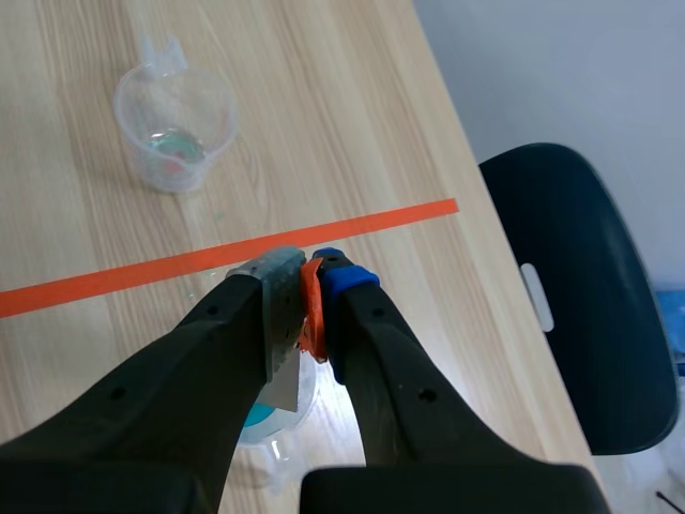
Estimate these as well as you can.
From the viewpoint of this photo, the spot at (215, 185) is 17in away.
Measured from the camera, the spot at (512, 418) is 20in away.
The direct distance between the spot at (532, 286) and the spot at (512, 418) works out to 9in.
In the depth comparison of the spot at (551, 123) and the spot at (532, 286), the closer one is the spot at (532, 286).
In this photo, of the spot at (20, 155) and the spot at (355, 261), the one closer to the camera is the spot at (20, 155).
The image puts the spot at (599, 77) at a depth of 37in.
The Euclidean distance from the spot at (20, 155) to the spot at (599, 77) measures 42in.
